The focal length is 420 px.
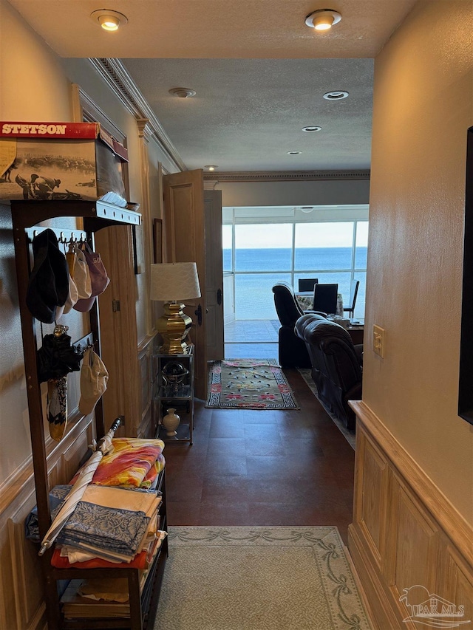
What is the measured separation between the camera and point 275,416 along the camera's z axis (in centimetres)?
403

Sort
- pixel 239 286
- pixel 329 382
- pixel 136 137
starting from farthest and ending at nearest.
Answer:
pixel 239 286
pixel 329 382
pixel 136 137

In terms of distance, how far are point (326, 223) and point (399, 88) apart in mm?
7625

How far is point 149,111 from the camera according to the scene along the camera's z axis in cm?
336

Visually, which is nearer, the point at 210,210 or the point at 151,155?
the point at 151,155

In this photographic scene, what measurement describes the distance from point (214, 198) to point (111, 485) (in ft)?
14.3

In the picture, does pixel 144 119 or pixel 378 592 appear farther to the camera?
pixel 144 119

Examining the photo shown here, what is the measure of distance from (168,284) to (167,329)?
41 cm

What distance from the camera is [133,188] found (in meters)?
3.06

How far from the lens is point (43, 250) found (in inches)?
52.0

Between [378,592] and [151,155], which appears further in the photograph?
[151,155]

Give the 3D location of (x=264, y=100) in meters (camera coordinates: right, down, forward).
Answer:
(0.22, -1.67, 3.26)

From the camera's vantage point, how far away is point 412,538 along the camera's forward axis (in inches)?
56.0

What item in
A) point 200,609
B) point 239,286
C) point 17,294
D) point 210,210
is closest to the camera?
point 17,294

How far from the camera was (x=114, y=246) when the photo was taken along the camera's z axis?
287cm

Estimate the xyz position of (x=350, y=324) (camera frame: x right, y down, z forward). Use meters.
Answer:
(1.50, 0.13, 5.52)

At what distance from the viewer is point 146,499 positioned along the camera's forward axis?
1.59 m

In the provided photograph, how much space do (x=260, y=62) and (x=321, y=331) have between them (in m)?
2.05

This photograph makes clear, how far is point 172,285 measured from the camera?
3.35 meters

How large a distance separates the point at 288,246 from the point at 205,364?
5306 mm

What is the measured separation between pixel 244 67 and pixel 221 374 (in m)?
3.65

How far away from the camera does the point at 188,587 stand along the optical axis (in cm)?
197

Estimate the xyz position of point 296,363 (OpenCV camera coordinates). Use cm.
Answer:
(81, 65, 563)
